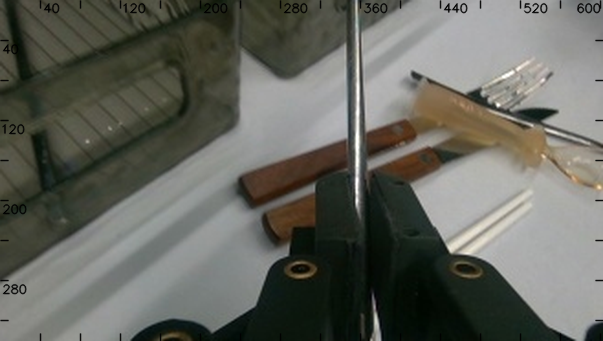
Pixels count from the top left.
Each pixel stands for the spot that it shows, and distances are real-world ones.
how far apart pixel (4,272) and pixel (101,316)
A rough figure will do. 4 centimeters or so.
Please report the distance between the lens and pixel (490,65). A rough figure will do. It's about 27 centimeters away.
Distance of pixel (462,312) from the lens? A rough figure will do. It's about 6 centimeters away.
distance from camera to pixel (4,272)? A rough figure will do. The depth is 15 centimeters.
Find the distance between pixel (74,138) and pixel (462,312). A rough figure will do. That's roughly 19 centimeters.
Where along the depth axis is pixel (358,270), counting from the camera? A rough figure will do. Its depth is about 8 centimeters.
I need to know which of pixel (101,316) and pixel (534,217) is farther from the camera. Pixel (534,217) is deeper.
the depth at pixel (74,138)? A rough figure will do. I'd estimate 19 centimeters.
